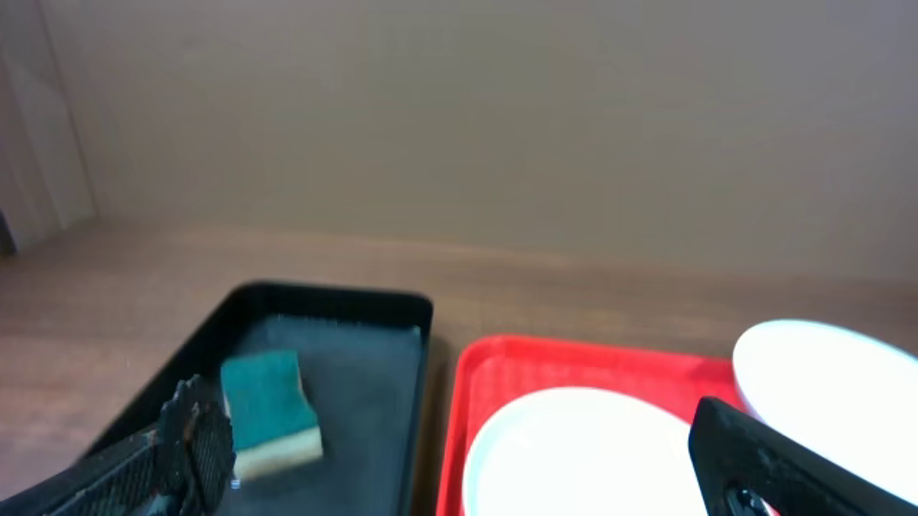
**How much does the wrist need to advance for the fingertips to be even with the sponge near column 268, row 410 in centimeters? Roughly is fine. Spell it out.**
Sixteen centimetres

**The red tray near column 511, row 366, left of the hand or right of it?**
Right

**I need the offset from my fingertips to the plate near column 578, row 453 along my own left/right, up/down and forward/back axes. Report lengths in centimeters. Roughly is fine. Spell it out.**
Eight centimetres right, twenty centimetres down, sixteen centimetres forward

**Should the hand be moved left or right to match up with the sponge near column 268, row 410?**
Left

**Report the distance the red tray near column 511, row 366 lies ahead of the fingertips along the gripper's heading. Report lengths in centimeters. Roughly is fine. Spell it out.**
Twenty-six centimetres

